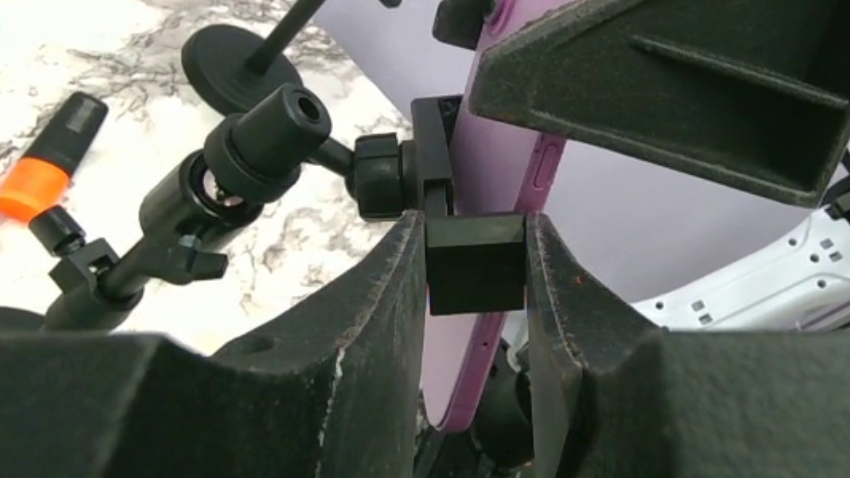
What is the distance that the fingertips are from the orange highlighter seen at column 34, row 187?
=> roughly 33.0 cm
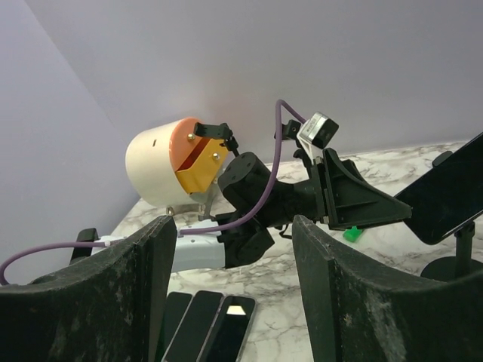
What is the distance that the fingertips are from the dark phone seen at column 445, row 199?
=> roughly 30.5 cm
